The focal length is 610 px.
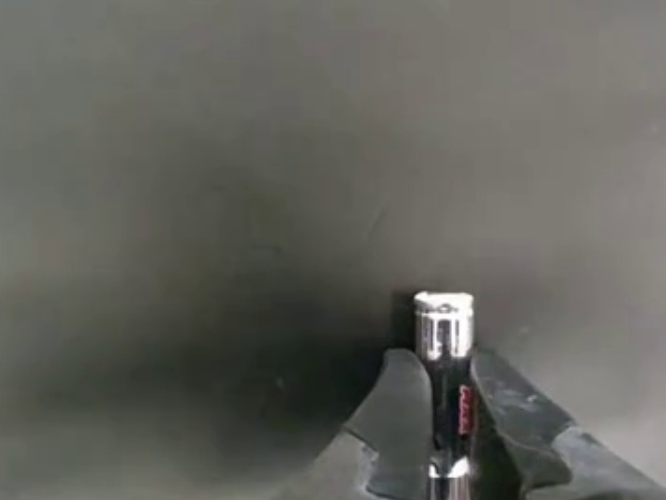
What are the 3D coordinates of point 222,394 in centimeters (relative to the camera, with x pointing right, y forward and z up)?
(-1.8, 9.9, -2.4)

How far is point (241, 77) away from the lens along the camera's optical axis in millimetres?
96

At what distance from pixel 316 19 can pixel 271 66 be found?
1.1 cm

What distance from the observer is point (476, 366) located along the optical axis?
0.095 m

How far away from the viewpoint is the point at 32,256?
92mm

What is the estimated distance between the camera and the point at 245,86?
9.7 cm

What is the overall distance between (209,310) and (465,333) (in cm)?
4.2

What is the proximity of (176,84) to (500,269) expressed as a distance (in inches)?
2.47

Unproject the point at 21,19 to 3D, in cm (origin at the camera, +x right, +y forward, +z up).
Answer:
(-4.4, 8.9, 3.3)

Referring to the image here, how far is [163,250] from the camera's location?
0.314 feet

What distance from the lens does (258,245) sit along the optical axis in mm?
99

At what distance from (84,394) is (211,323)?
2.2 centimetres

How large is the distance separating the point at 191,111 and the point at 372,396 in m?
0.051

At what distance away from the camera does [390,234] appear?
0.338 feet

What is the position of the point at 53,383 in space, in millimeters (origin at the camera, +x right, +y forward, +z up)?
(-43, 94, -21)

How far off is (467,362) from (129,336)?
55 mm

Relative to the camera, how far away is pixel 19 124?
0.296 feet

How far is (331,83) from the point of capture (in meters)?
0.099
